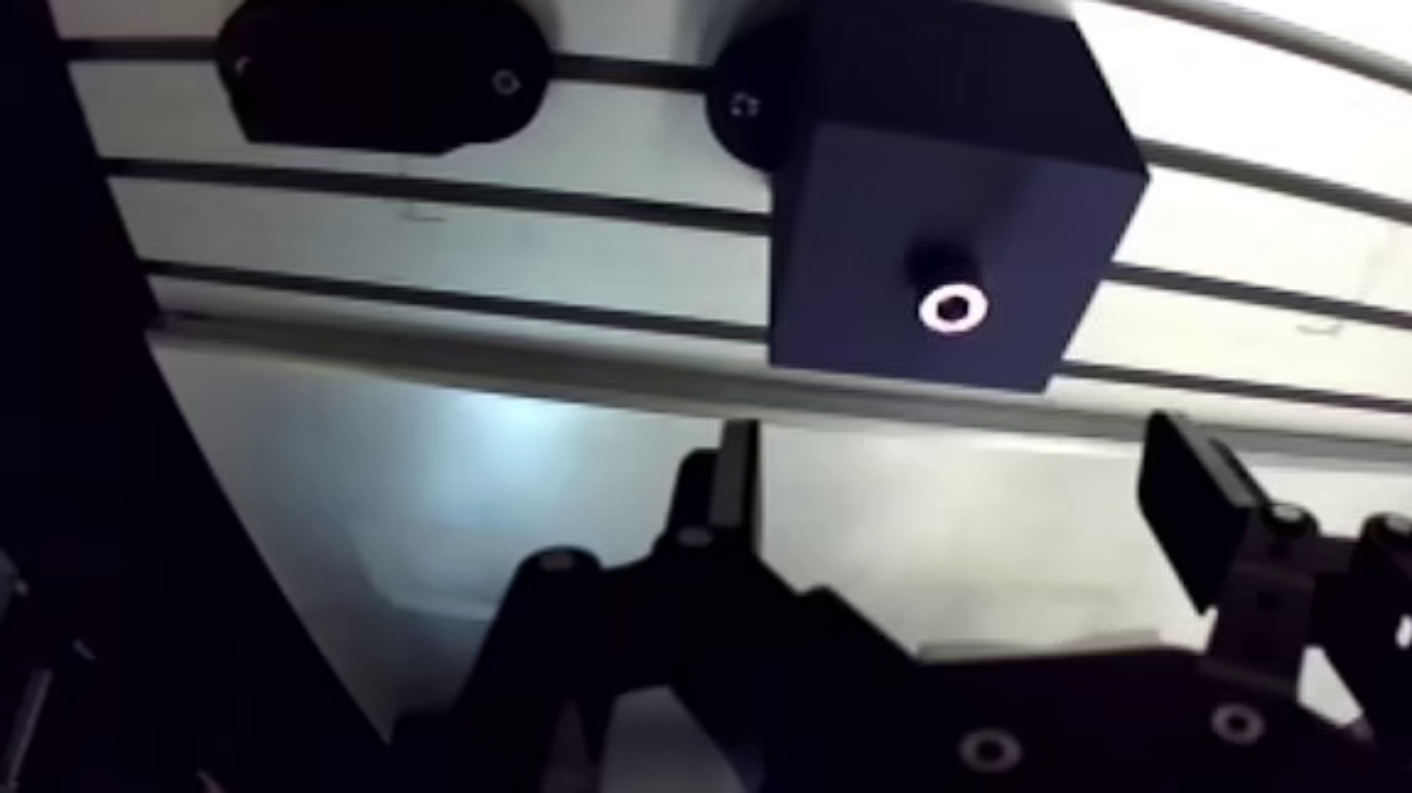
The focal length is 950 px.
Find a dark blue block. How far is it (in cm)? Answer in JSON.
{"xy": [958, 177], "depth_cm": 19.4}
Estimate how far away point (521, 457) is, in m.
0.367
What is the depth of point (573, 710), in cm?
10.0
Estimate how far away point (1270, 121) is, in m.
0.258
